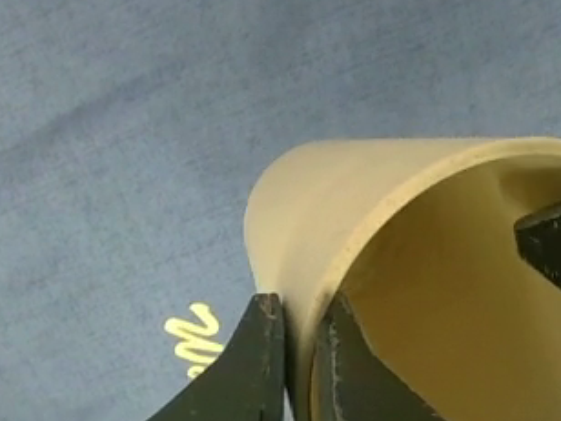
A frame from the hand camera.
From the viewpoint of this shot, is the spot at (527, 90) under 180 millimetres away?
no
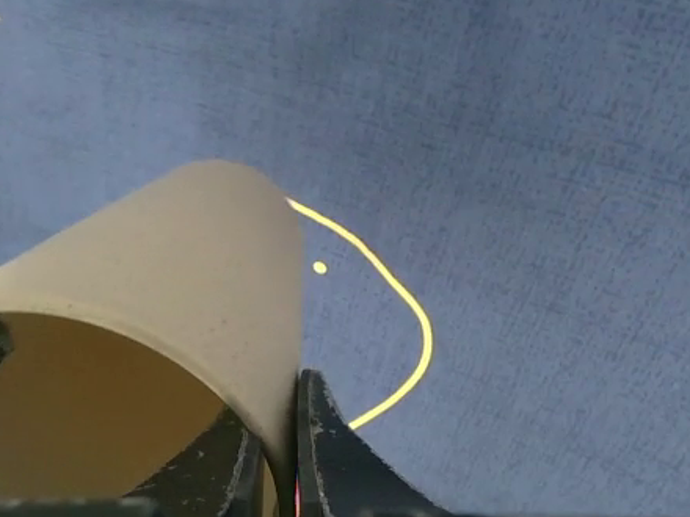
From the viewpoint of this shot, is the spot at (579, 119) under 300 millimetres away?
yes
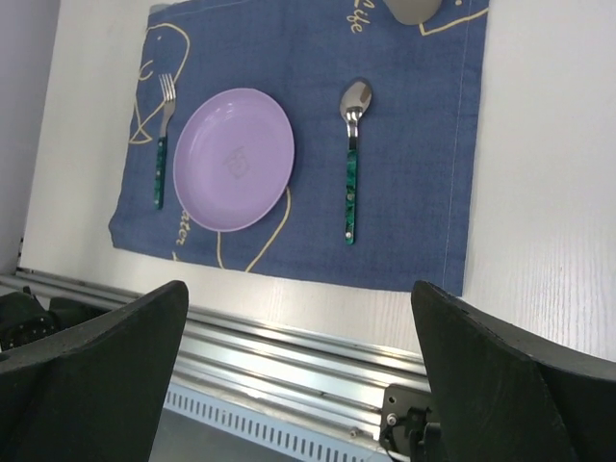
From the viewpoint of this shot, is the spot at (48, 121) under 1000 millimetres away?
yes
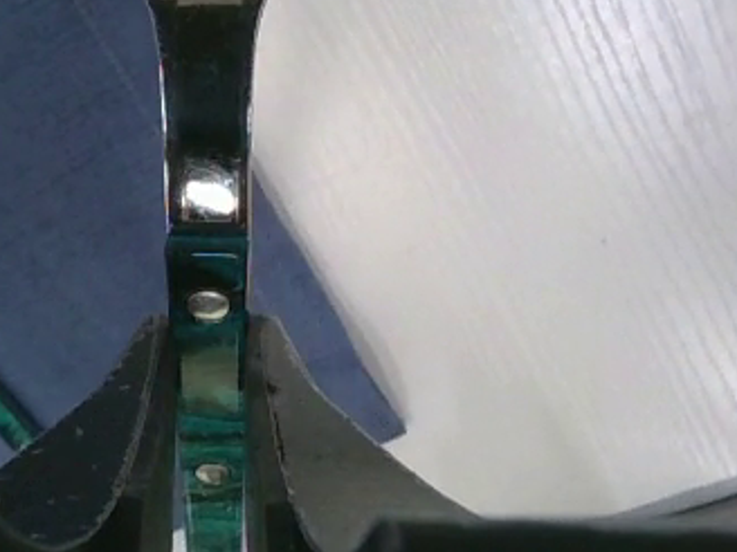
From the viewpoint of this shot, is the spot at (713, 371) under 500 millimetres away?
yes
